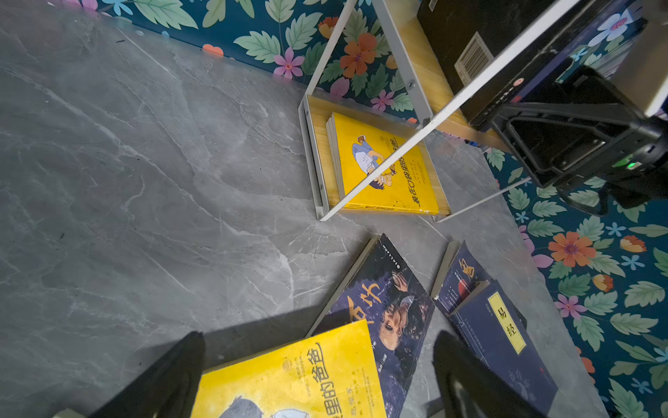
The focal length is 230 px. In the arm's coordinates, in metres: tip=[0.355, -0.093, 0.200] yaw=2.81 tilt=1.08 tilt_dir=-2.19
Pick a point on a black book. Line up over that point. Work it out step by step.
Black book: pixel (470, 54)
Spot straight below the gripper: (232, 358)
Offset right in the image ≈ 0.118 m
Offset up in the image ≈ 0.205 m
Image right, in the arm's axes = (cos(yaw), sin(yaw)) = (cos(2.81), sin(2.81)) = (-0.946, 0.326)
Image up, in the arm's axes = (-sin(yaw), cos(yaw)) = (-0.326, -0.946)
Move = offset right · image right + offset up · image up = 0.118 · (-0.946, 0.326) + 0.205 · (-0.326, -0.946) = (-0.178, -0.155) m
Goal = tip + move = (0.355, -0.093) + (-0.178, -0.155) = (0.177, -0.248) m
Length of the move = √((-0.178)² + (-0.155)²) = 0.236 m
Lined up already (within 0.02 m)? 0.236 ≥ 0.02, so no
